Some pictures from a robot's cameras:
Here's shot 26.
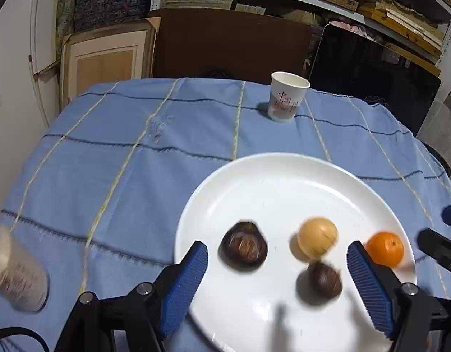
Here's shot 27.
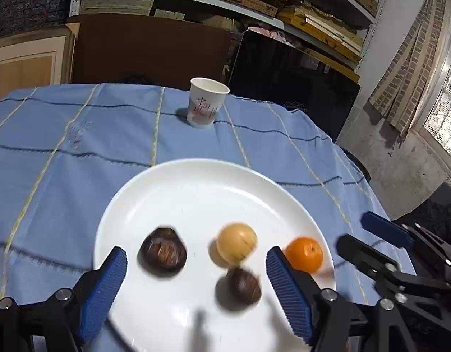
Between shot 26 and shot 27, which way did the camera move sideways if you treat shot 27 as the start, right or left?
left
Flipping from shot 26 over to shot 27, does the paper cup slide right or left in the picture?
left
